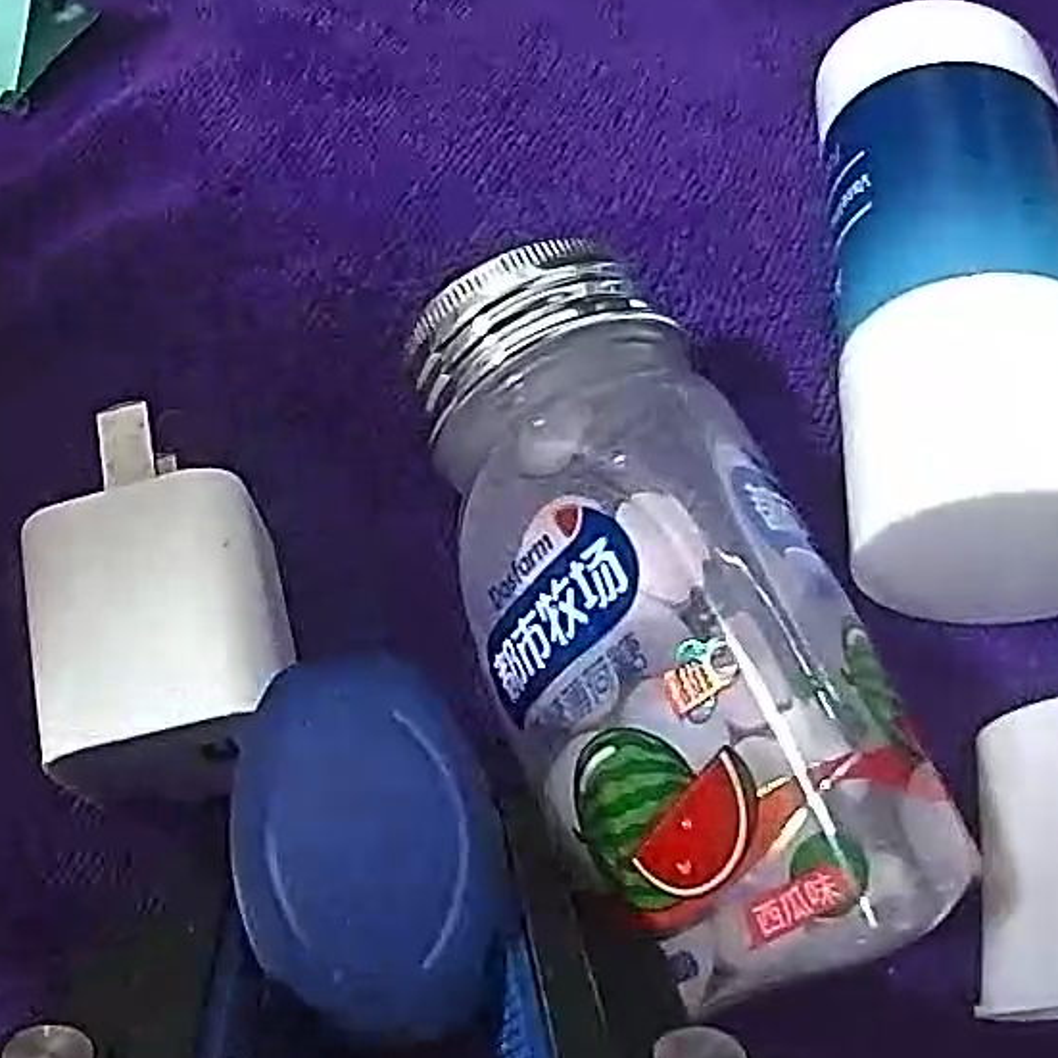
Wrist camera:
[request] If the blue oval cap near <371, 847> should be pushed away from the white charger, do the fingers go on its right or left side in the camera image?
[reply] left
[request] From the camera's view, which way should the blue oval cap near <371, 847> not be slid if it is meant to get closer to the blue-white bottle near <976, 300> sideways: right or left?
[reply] left
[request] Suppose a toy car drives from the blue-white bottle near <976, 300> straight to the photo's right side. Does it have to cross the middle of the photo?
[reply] no
